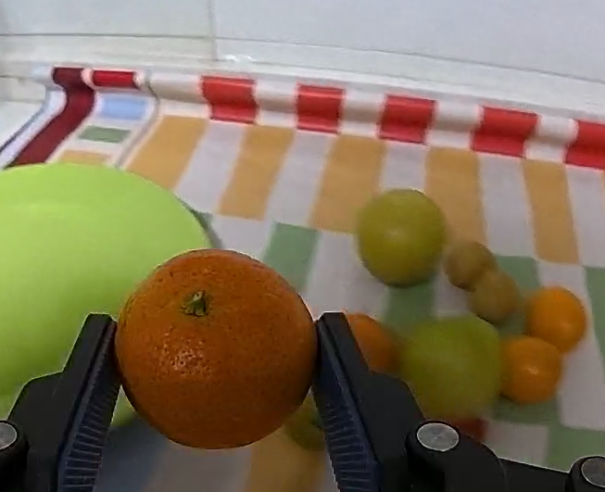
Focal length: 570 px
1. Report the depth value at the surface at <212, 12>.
401 millimeters from the camera.
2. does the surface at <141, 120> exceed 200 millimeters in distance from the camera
Yep
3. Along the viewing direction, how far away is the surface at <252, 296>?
The camera is 108 millimeters from the surface at <252, 296>.
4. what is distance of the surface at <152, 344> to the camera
Around 103 millimeters.
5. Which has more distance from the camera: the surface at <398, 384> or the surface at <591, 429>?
That's the surface at <591, 429>.
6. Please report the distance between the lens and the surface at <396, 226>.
Roughly 294 millimeters.
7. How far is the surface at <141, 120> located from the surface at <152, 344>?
I'd say 371 millimeters.
